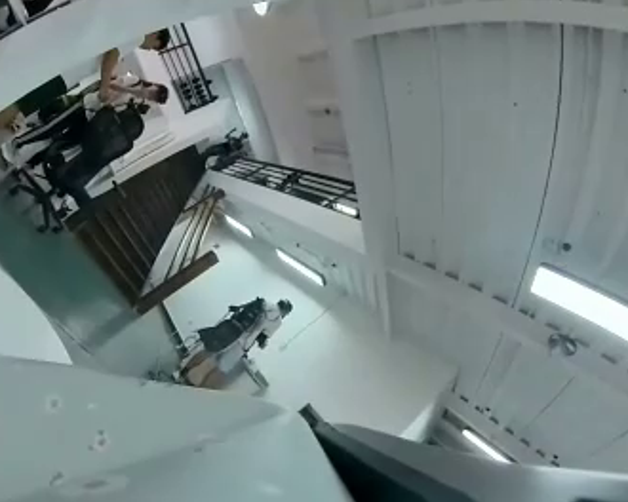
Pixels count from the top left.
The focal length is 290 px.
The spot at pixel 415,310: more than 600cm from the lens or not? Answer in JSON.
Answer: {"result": false}
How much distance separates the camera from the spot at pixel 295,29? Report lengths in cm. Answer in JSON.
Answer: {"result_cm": 630.0}
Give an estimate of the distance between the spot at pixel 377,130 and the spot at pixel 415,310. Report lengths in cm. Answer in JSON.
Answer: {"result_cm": 202.0}
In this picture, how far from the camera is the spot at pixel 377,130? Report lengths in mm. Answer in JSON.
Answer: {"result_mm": 2173}
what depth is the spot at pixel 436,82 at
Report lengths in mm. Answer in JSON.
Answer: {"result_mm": 1692}
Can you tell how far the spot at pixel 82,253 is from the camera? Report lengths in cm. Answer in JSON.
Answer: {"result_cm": 260.9}
